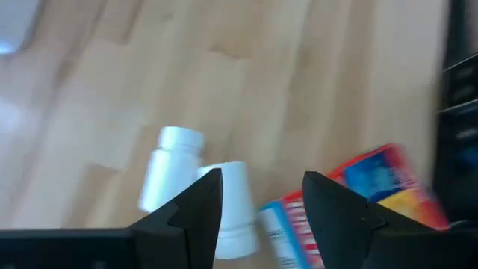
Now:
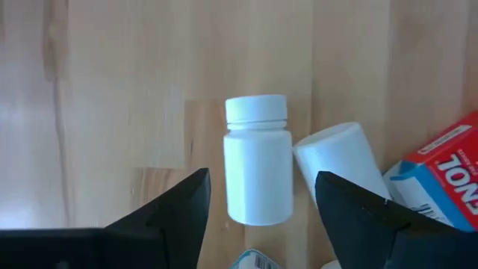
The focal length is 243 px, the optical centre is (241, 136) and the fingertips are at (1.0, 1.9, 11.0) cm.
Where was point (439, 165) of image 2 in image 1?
[288, 203]
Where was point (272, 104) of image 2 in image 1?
[195, 136]
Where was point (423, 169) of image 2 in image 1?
[278, 204]
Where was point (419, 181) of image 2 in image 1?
[274, 212]
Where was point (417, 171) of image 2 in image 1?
[274, 204]
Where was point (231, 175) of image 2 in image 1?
[155, 178]
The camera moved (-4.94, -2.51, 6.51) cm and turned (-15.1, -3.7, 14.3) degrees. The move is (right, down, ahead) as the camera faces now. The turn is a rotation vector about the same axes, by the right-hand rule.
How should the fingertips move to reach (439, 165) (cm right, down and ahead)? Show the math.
Same point in image 1: (288, 203)
Lens distortion: small
Corrected for the turn = (288, 203) rotated by (15.1, 3.7, -14.3) degrees = (310, 123)
Parallax in x = 310 - 439 = -129 px
Pixels from centre = 310 - 241 = 69 px
Depth = (focal length · move right - pixels from centre · move ahead) / parallax = (243 · (-4.94) - 69 · 6.51) / (-129) = (-1200.42 - 449.19) / (-129) = -1649.61 / (-129) = 12.8 cm
Right of the camera ≈ 10.6 cm
Down from the camera ≈ 1.5 cm
Offset = (right, down, depth) - fingertips = (10.6, 1.5, 12.8) - (1.0, 1.9, 11.0) = (9.6, -0.4, 1.8) cm
Would the fingertips close on that exact spot? no
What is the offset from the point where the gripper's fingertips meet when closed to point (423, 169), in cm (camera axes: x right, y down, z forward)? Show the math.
Same point in image 1: (278, 204)
Lens distortion: small
Corrected for the turn = (278, 204) rotated by (15.1, 3.7, -14.3) degrees = (300, 126)
Parallax in x = 300 - 423 = -123 px
Pixels from centre = 300 - 241 = 59 px
Depth = (focal length · move right - pixels from centre · move ahead) / parallax = (243 · (-4.94) - 59 · 6.51) / (-123) = (-1200.42 - 384.09) / (-123) = -1584.51 / (-123) = 12.9 cm
Right of the camera ≈ 9.9 cm
Down from the camera ≈ 1.8 cm
Offset = (right, down, depth) - fingertips = (9.9, 1.8, 12.9) - (1.0, 1.9, 11.0) = (8.9, -0.1, 1.9) cm
Would the fingertips close on that exact spot? no
